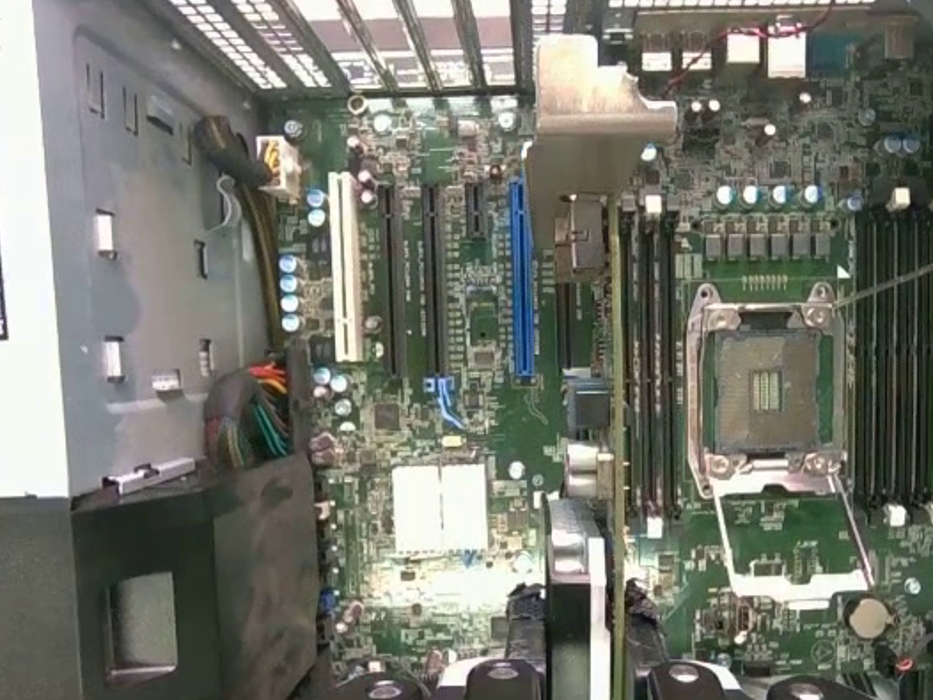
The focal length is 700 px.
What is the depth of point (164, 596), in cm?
21.0
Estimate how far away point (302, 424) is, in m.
0.32
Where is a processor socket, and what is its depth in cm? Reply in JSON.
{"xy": [763, 360], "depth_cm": 33.4}
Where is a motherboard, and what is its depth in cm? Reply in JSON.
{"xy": [783, 236], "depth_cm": 32.6}
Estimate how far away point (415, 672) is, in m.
0.34
